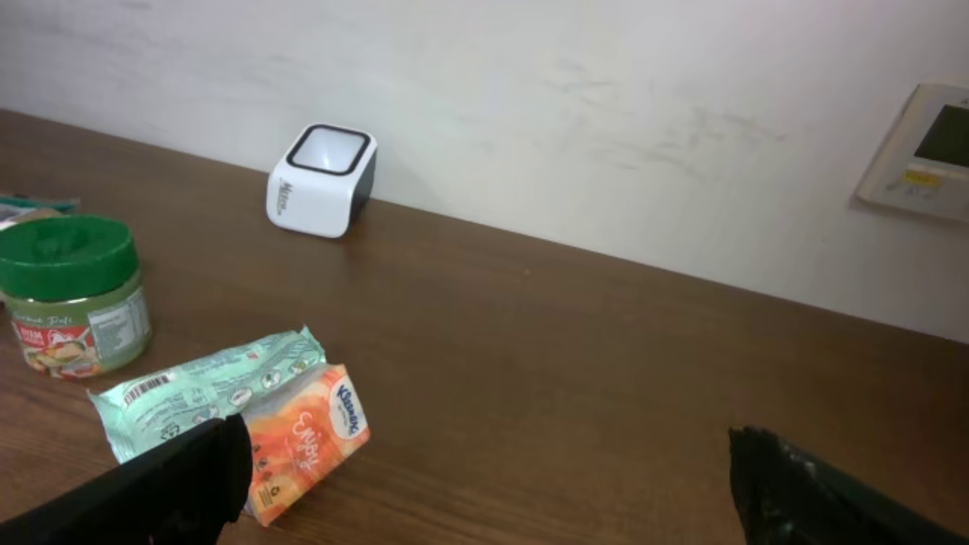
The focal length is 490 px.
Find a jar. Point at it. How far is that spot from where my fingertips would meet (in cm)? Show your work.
Where the fingertips would meet: at (479, 451), depth ≈ 9.5 cm
Jar: at (68, 258), depth ≈ 27.5 cm
Ahead = object depth - fingertip depth = 27.5 - 9.5 = 18.0 cm
Right of the fingertips ≈ -23.3 cm
Down from the fingertips ≈ -4.2 cm
Straight-line distance = sqrt(ahead^2 + right^2 + down^2) = sqrt(18.0^2 + (-23.3)^2 + (-4.2)^2) = 29.7 cm
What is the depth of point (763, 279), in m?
0.613
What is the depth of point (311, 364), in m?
0.295
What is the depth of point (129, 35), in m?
0.611
